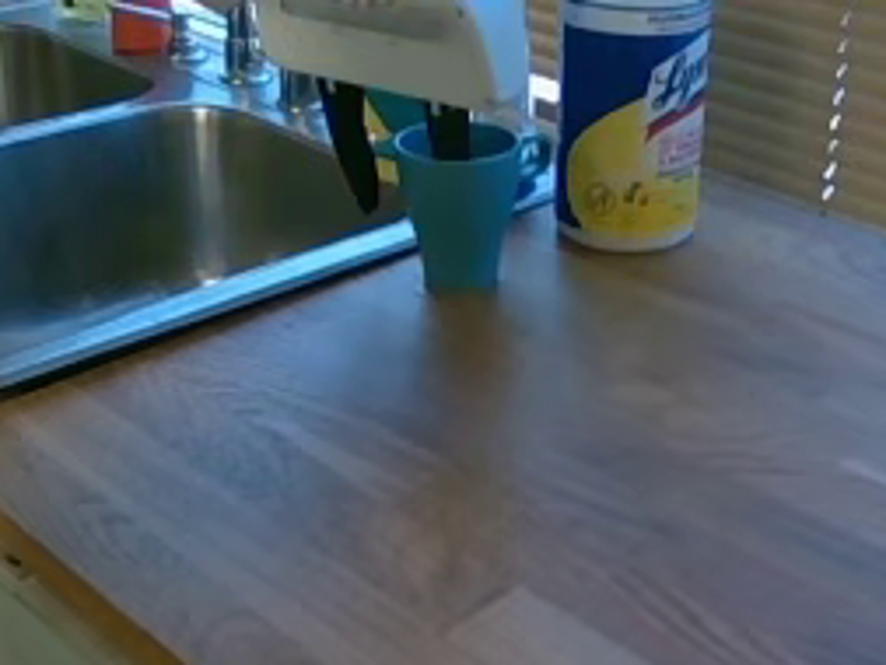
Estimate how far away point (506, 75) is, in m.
0.81
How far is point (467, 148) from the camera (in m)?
0.88
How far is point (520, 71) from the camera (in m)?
0.82
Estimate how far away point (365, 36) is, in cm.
85.0
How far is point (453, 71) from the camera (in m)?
0.82
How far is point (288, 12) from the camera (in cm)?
88.0
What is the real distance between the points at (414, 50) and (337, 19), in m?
0.06
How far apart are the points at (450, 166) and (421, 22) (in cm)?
9.3
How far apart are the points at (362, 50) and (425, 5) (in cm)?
6.9
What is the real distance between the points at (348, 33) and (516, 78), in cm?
12.0
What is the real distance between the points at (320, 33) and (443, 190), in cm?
12.5
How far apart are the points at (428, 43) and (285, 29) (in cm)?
12.2
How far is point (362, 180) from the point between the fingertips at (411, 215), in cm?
4.1
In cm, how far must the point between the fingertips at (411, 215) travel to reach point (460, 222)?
4.3
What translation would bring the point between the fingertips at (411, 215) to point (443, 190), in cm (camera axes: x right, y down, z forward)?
2.4, -0.8, -4.6
